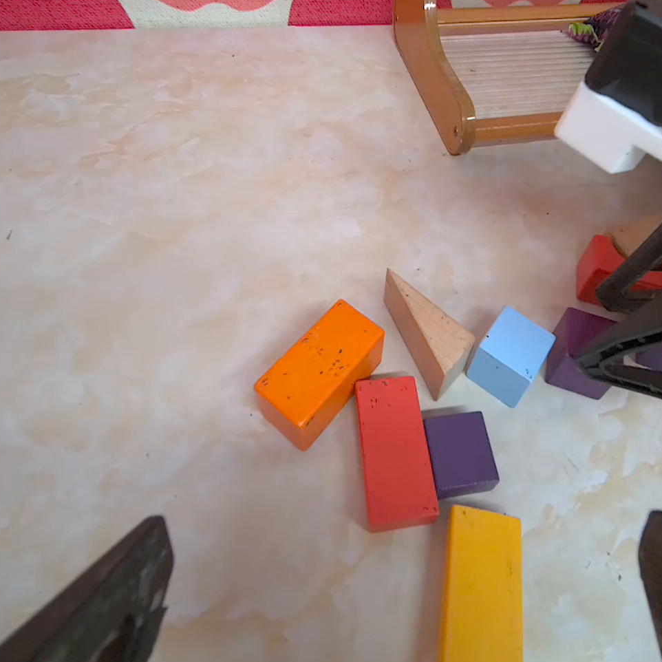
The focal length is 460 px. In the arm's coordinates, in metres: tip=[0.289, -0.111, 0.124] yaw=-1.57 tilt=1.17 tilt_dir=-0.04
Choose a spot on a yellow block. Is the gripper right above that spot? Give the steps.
Yellow block: pixel (480, 598)
Spot straight below the gripper: (373, 606)
Offset right in the picture ≈ 0.040 m
Offset up in the picture ≈ 0.000 m
Picture right, in the arm's axes = (cos(yaw), sin(yaw)) = (cos(-1.57), sin(-1.57)) = (0.001, -1.000)
Picture up, in the arm's axes = (-sin(yaw), cos(yaw)) = (1.000, 0.001)
Move = offset right × picture right + offset up × picture up = 0.040 × (0.001, -1.000) + 0.000 × (1.000, 0.001) = (0.000, -0.040) m
New position = tip + move = (0.289, -0.111) + (0.000, -0.040) = (0.289, -0.151) m
Length of the move = √(0.000² + (-0.040)²) = 0.040 m
Lined up (within 0.02 m)? 0.040 ≥ 0.02, so no
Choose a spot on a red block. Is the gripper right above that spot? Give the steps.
Red block: pixel (395, 451)
Spot straight below the gripper: (373, 606)
Offset right in the picture ≈ 0.007 m
Offset up in the picture ≈ 0.051 m
Picture right, in the arm's axes = (cos(yaw), sin(yaw)) = (cos(-1.57), sin(-1.57)) = (0.001, -1.000)
Picture up, in the arm's axes = (-sin(yaw), cos(yaw)) = (1.000, 0.001)
Move = offset right × picture right + offset up × picture up = 0.007 × (0.001, -1.000) + 0.051 × (1.000, 0.001) = (0.051, -0.007) m
New position = tip + move = (0.289, -0.111) + (0.051, -0.007) = (0.340, -0.118) m
Length of the move = √(0.051² + (-0.007)²) = 0.051 m
Lined up (within 0.02 m)? 0.051 ≥ 0.02, so no
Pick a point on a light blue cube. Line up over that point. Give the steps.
Light blue cube: pixel (508, 356)
Spot straight below the gripper: (373, 606)
Offset right in the picture ≈ 0.061 m
Offset up in the picture ≈ 0.090 m
Picture right, in the arm's axes = (cos(yaw), sin(yaw)) = (cos(-1.57), sin(-1.57)) = (0.001, -1.000)
Picture up, in the arm's axes = (-sin(yaw), cos(yaw)) = (1.000, 0.001)
Move = offset right × picture right + offset up × picture up = 0.061 × (0.001, -1.000) + 0.090 × (1.000, 0.001) = (0.090, -0.061) m
New position = tip + move = (0.289, -0.111) + (0.090, -0.061) = (0.379, -0.172) m
Length of the move = √(0.090² + (-0.061)²) = 0.109 m
Lined up before the move (within 0.02 m)? 0.109 ≥ 0.02, so no
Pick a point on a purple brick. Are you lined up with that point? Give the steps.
Purple brick: pixel (577, 356)
Spot straight below the gripper: (373, 606)
Offset right in the picture ≈ 0.094 m
Offset up in the picture ≈ 0.090 m
Picture right, in the arm's axes = (cos(yaw), sin(yaw)) = (cos(-1.57), sin(-1.57)) = (0.001, -1.000)
Picture up, in the arm's axes = (-sin(yaw), cos(yaw)) = (1.000, 0.001)
Move = offset right × picture right + offset up × picture up = 0.094 × (0.001, -1.000) + 0.090 × (1.000, 0.001) = (0.090, -0.094) m
New position = tip + move = (0.289, -0.111) + (0.090, -0.094) = (0.379, -0.205) m
Length of the move = √(0.090² + (-0.094)²) = 0.130 m
Lined up (within 0.02 m)? 0.130 ≥ 0.02, so no
